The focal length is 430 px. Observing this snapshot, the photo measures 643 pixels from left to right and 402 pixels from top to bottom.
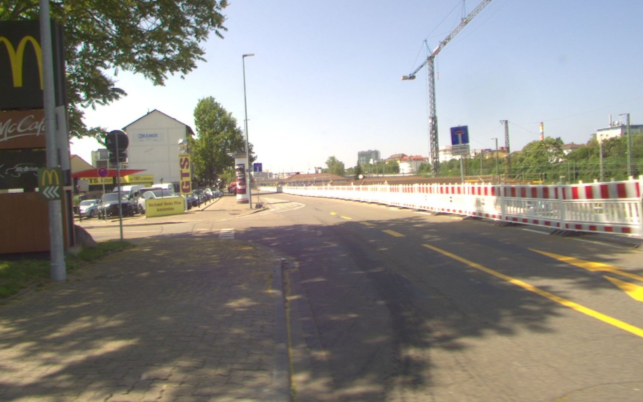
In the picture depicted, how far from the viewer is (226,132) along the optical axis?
75.1 meters

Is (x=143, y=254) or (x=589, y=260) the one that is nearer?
(x=589, y=260)

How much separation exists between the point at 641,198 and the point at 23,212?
35.8ft

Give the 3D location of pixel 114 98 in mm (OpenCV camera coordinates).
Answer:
(-5223, -2478, 10361)

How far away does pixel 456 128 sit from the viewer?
14903 millimetres

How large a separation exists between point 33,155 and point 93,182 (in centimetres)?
4968

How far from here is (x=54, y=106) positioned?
6502 mm

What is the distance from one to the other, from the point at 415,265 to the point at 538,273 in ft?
6.17

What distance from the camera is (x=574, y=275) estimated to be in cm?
628

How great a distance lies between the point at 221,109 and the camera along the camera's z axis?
76.6m

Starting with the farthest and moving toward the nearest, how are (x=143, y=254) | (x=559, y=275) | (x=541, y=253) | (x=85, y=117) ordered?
(x=85, y=117) > (x=143, y=254) > (x=541, y=253) > (x=559, y=275)

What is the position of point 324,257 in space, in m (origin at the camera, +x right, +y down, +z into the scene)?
(0.06, 1.15, 9.18)

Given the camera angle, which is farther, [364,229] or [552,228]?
[364,229]

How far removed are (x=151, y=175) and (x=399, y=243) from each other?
230 feet

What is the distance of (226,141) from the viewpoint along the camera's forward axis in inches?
2859

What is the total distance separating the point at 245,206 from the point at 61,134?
26760 millimetres

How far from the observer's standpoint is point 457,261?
7795 mm

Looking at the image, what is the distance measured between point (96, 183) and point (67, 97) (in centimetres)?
5001

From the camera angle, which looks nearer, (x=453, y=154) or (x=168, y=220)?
(x=453, y=154)

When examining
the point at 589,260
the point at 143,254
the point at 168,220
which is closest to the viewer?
the point at 589,260

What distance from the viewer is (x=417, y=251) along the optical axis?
29.4 ft

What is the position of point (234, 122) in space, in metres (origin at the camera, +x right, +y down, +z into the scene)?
(-16.00, -13.84, 76.82)

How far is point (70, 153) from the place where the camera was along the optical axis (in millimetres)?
6633
